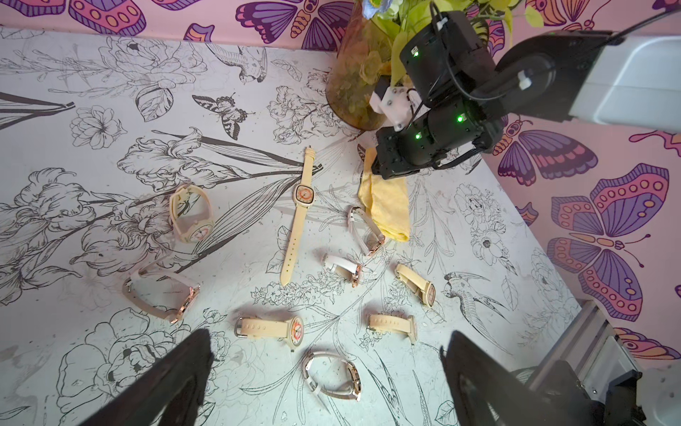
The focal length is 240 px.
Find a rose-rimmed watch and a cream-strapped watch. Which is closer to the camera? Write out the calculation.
Rose-rimmed watch: at (173, 315), depth: about 24.9 cm
Cream-strapped watch: at (303, 194), depth: about 37.1 cm
Depths: 24.9 < 37.1
Closer to the camera: rose-rimmed watch
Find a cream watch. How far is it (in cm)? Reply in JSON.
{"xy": [381, 323], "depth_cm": 30.5}
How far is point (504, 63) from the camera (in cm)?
24.2
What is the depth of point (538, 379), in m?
0.399
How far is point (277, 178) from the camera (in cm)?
37.4
